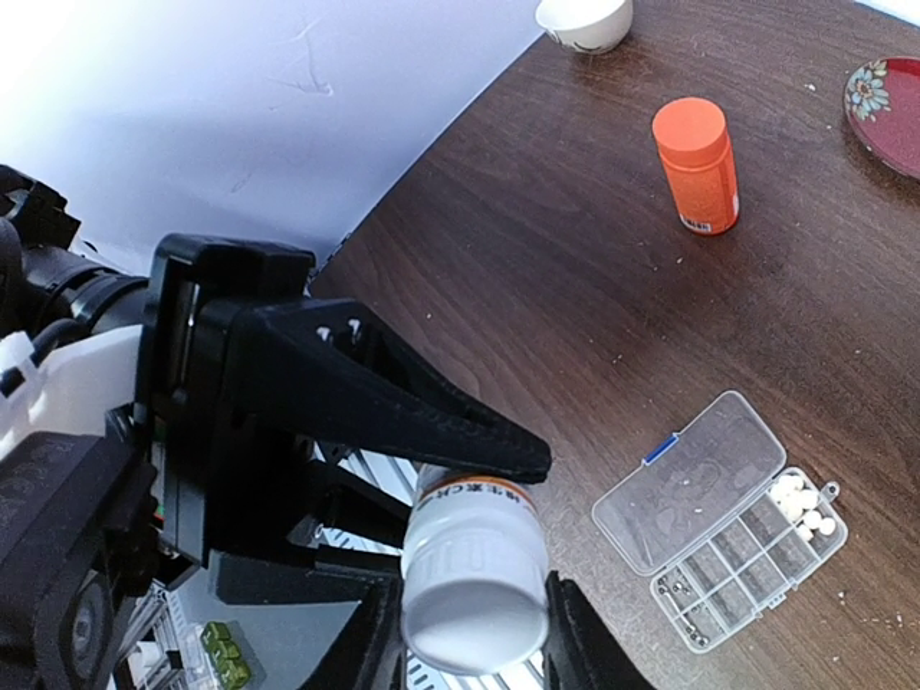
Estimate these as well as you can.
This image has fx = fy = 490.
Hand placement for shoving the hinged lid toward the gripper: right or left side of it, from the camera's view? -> right
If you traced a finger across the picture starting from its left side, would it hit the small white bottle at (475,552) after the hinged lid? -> no
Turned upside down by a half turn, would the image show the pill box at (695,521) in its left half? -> yes
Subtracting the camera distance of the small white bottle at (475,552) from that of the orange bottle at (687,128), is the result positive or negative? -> positive
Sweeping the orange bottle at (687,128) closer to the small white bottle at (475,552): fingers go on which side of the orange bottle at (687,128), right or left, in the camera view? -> right
